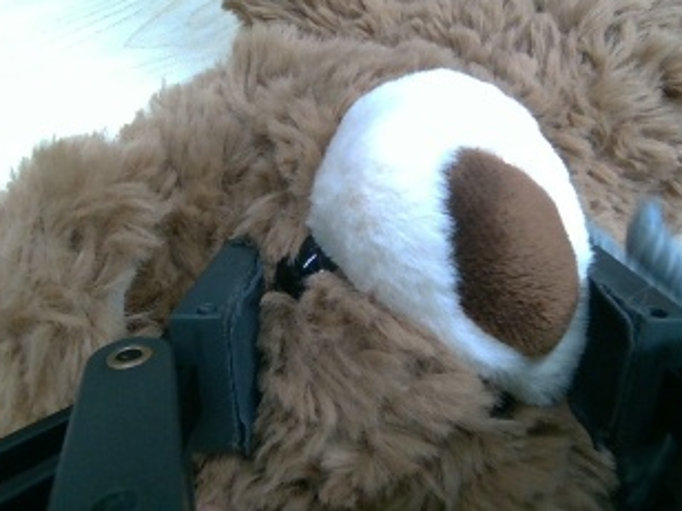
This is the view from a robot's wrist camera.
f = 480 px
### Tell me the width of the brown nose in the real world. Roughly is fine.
20 millimeters

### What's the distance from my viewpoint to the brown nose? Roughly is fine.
77 millimeters

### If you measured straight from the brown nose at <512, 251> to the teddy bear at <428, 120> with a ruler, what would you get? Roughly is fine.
27 millimeters

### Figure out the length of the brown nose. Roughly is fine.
33 millimeters

